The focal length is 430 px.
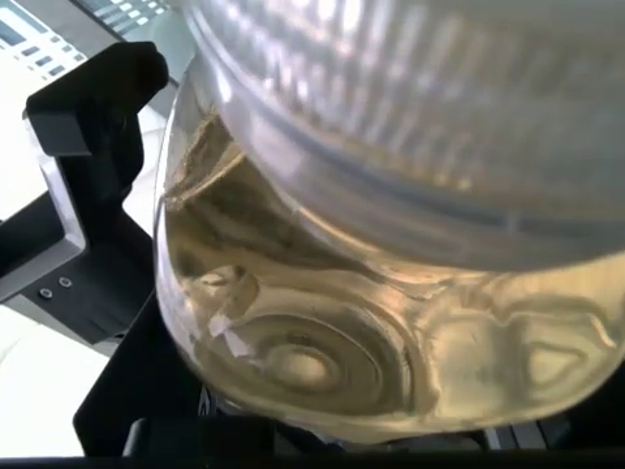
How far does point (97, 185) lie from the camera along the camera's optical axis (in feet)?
0.79

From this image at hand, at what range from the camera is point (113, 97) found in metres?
0.22

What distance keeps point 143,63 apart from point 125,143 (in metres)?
0.06

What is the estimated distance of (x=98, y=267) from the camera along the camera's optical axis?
26.7 cm

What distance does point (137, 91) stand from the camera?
9.68 inches

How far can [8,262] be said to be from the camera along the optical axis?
0.28 metres

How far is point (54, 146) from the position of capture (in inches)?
7.97

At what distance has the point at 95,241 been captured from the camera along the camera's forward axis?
25.7cm

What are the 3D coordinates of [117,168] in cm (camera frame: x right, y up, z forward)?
(-11.3, 3.8, 24.1)

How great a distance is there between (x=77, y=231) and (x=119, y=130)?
69 mm

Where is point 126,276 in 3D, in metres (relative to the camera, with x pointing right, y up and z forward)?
(-0.124, -0.028, 0.278)

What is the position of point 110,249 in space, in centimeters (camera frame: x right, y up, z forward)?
(-12.9, -0.9, 26.4)

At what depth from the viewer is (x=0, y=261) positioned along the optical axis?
0.27 m

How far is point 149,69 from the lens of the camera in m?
0.26
